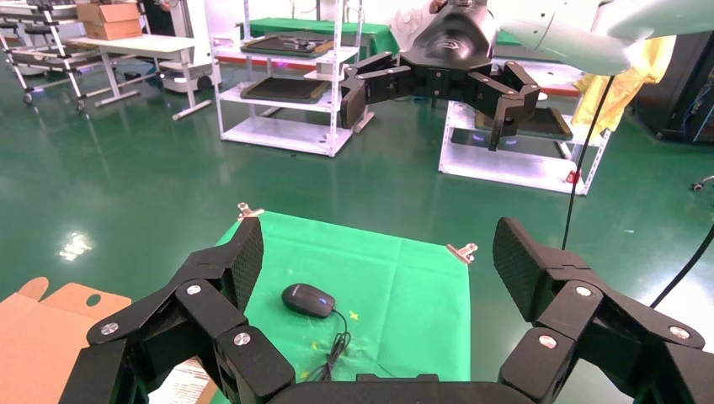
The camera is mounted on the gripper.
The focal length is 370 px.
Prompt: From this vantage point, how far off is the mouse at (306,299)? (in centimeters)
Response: ~66.4 cm

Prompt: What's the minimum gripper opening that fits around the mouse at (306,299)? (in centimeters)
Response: ~5.2 cm

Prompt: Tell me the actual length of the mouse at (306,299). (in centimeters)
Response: ~9.8 cm

